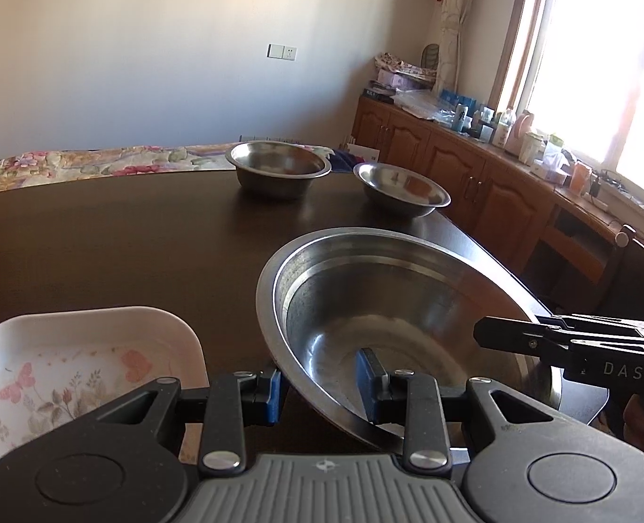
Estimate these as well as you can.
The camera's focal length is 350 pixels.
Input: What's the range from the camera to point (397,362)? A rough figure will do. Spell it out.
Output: One hundred ninety-six millimetres
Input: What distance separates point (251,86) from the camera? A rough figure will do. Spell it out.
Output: One thousand eight hundred seventy-three millimetres
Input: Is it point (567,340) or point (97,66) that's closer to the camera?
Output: Point (567,340)
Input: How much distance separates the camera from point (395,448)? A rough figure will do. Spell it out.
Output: Ninety-eight millimetres
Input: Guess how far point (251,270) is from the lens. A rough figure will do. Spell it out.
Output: Two hundred eighty-eight millimetres
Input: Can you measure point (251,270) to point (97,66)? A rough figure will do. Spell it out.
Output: One thousand nine hundred sixty-three millimetres
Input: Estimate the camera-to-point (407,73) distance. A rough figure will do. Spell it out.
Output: One thousand eight hundred fifty-five millimetres
